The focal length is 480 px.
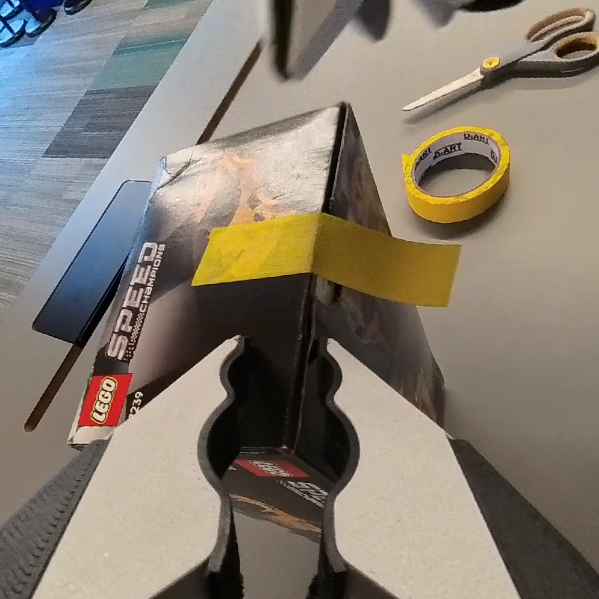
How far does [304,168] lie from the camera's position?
0.189 meters

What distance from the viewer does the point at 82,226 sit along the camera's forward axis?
2.357ft

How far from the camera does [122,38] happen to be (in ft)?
9.743

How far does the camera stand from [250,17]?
852mm

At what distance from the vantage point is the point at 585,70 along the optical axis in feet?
1.762

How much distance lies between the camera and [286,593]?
0.345 meters

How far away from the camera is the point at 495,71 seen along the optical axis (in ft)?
1.854

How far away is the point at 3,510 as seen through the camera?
1.592 ft

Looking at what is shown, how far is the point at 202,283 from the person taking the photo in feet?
0.584
